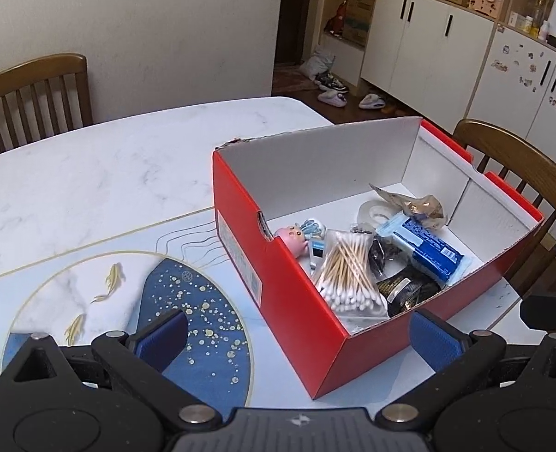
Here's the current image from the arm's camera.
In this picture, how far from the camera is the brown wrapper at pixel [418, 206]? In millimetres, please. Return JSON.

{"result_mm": 352}

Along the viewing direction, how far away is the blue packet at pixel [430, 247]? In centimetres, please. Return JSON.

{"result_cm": 31.5}

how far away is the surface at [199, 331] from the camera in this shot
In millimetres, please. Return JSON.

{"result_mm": 285}

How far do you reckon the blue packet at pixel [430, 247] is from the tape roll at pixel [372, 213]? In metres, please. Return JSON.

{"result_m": 0.098}

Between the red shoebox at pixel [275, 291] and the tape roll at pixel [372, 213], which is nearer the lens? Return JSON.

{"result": "red shoebox"}

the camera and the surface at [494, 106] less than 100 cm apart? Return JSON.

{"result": false}

